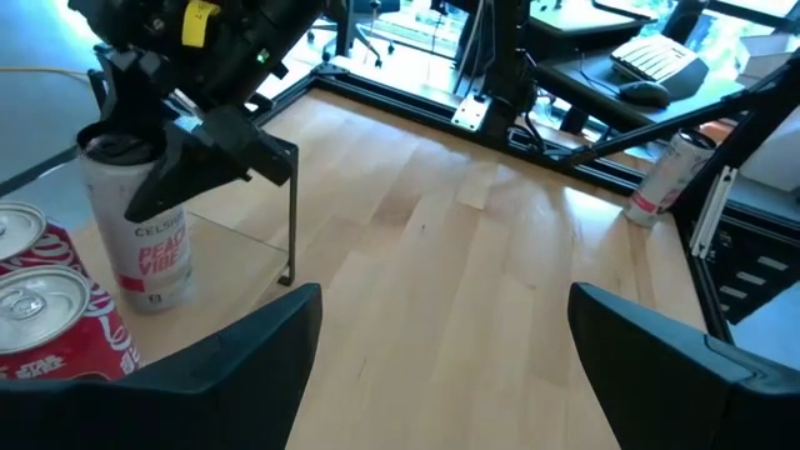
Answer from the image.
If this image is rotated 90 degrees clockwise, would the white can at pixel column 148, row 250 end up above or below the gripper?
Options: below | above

above

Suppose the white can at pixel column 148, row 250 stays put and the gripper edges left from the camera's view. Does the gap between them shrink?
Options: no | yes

yes

